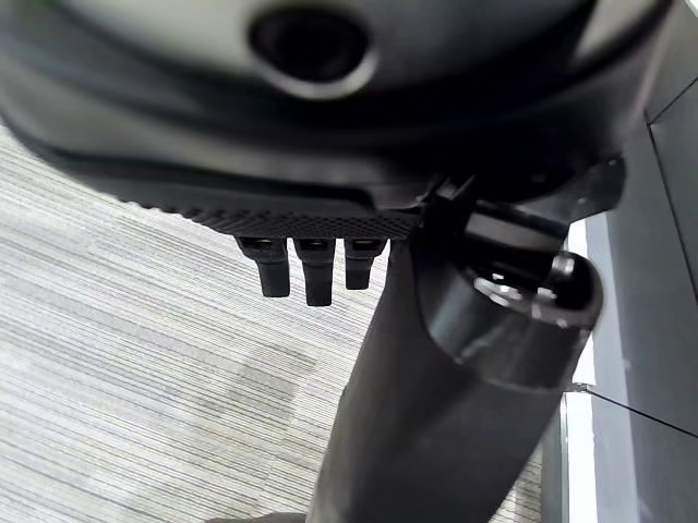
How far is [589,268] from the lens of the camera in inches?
2.68

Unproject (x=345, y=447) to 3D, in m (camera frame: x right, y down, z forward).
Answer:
(-0.006, 0.049, 0.093)

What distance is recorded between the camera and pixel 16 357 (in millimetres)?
506

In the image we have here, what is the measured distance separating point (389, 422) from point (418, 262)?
0.128 feet

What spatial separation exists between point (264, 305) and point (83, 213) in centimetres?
37.2

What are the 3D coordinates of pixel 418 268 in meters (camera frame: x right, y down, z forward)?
(0.012, -0.001, 0.072)

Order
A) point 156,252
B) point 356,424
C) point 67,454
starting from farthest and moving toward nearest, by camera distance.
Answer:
point 156,252 → point 67,454 → point 356,424

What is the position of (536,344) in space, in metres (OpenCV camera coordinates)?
(0.031, 0.013, 0.060)

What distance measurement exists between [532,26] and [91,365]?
684 millimetres

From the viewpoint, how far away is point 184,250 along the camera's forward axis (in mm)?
623

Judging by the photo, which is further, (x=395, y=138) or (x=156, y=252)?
(x=156, y=252)

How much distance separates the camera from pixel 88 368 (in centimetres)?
52.1

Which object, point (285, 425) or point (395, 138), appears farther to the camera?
point (285, 425)

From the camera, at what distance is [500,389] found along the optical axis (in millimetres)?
64

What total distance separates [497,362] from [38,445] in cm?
68.9

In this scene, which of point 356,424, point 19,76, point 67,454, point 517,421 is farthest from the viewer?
point 67,454

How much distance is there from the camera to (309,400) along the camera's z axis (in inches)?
22.65

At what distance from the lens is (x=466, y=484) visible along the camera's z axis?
75 mm

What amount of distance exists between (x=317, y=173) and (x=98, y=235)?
0.72 meters

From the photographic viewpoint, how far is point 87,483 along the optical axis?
0.47 m

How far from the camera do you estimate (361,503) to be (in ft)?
0.28

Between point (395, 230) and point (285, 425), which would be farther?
point (285, 425)

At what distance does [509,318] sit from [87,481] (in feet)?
2.16
